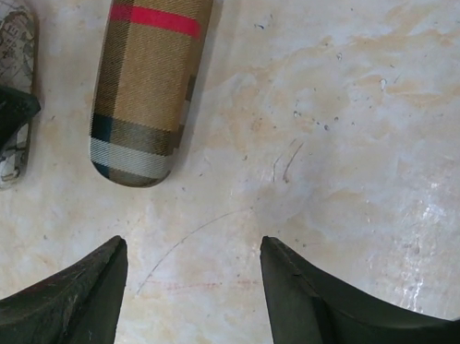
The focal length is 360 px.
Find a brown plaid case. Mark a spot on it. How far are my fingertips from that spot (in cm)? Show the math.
Where the fingertips would meet: at (195, 243), depth ≈ 14.9 cm
Brown plaid case: at (161, 10), depth ≈ 21.5 cm
Ahead = object depth - fingertip depth = 21.5 - 14.9 = 6.6 cm
Right of the fingertips ≈ -2.2 cm
Down from the fingertips ≈ -13.0 cm
Straight-line distance = sqrt(ahead^2 + right^2 + down^2) = sqrt(6.6^2 + (-2.2)^2 + (-13.0)^2) = 14.7 cm
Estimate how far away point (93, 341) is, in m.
0.10
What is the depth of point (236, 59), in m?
0.24
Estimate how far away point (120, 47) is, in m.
0.22
